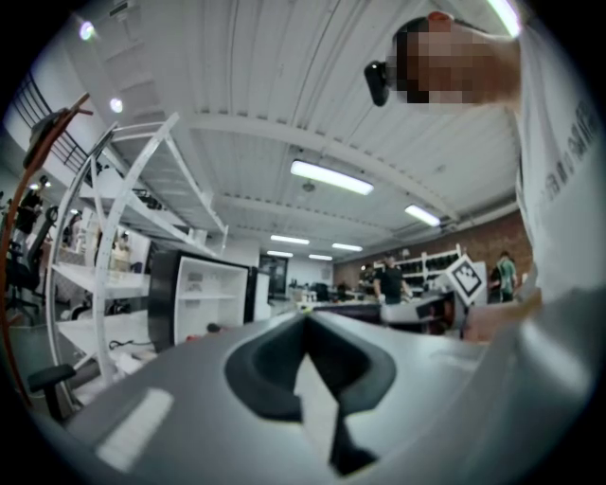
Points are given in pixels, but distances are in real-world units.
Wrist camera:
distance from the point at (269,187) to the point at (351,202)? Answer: My estimate is 175.1 cm.
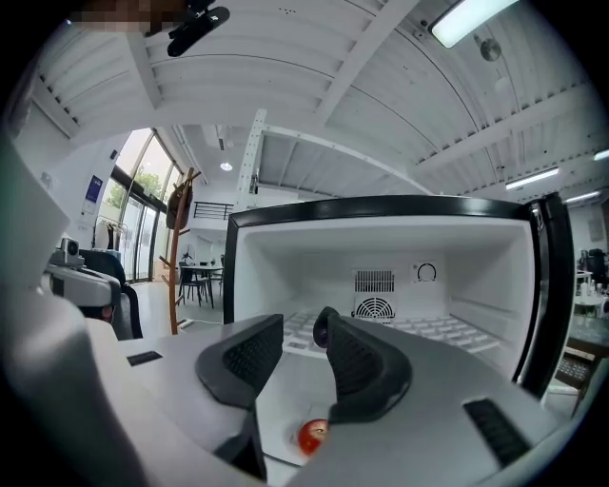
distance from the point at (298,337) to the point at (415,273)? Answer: My estimate is 27.5 cm.
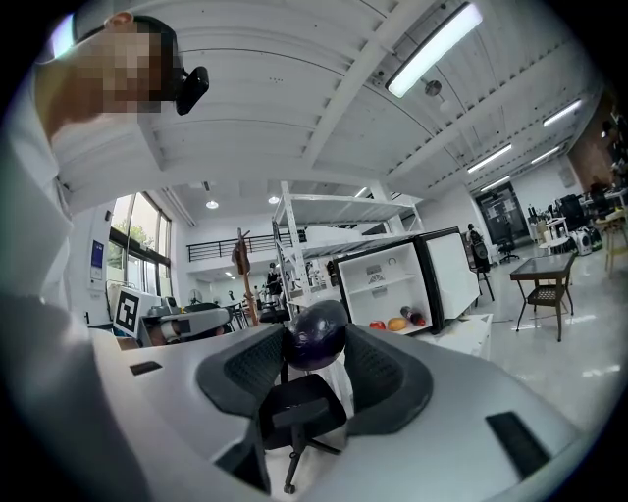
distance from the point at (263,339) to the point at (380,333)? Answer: My estimate is 7.5 cm.
